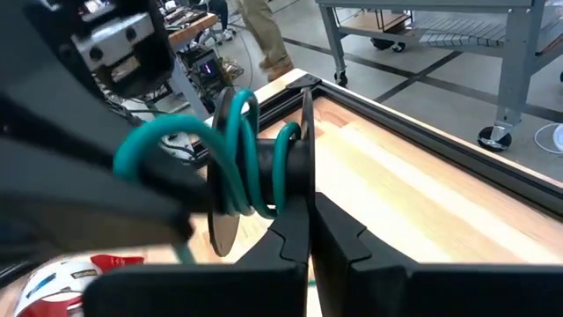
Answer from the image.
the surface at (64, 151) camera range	7.1 centimetres
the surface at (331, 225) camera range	7.6 centimetres
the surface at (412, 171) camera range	36.5 centimetres
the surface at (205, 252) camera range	38.8 centimetres
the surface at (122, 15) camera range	13.5 centimetres
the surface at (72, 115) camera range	7.1 centimetres
